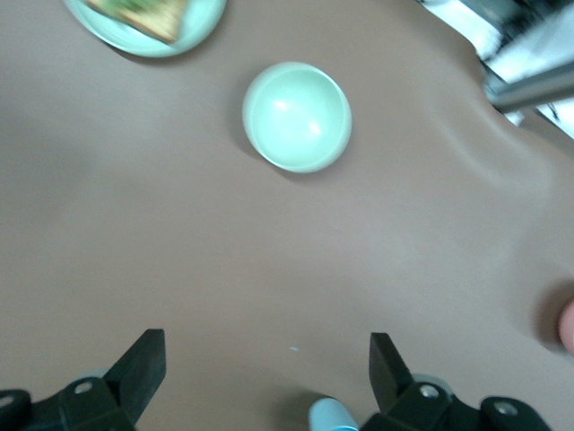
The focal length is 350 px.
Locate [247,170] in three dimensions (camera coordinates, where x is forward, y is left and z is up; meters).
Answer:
(0.502, 0.060, 0.071)

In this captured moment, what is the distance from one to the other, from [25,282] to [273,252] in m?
0.346

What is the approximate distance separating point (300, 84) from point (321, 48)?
0.258ft

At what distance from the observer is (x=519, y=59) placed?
20.67 inches

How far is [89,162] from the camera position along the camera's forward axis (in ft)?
1.541

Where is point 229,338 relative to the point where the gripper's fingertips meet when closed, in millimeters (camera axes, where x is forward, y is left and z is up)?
(361, 81, -117)

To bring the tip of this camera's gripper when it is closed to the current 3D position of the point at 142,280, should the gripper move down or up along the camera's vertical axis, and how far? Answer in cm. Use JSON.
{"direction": "down", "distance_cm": 2.6}

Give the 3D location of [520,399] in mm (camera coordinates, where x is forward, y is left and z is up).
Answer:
(614, -411, -320)

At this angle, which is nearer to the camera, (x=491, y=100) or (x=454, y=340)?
(x=491, y=100)

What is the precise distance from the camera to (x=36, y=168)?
0.461m

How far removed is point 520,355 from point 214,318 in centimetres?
53.2

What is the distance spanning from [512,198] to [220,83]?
49.7 cm

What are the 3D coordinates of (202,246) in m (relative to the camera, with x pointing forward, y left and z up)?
(0.504, 0.127, -0.039)

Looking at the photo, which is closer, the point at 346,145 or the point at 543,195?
the point at 346,145

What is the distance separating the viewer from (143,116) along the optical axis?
0.473 metres

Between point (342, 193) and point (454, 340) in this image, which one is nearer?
point (342, 193)

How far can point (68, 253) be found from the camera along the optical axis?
479mm

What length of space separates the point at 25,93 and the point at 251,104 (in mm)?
296

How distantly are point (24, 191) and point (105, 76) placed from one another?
0.618ft

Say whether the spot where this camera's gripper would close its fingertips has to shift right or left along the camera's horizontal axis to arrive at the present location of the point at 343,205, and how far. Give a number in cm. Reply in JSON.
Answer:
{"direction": "right", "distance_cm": 9.2}

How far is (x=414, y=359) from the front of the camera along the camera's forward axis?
0.574 meters

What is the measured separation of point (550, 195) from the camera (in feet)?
1.896

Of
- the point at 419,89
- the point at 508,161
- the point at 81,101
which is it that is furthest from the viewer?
the point at 508,161

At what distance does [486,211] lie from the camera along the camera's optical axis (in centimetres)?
56.4

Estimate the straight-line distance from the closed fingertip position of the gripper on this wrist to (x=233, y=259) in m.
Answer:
0.356

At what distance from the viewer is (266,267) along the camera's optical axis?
0.521m

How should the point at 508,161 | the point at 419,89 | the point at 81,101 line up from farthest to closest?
the point at 508,161 → the point at 419,89 → the point at 81,101
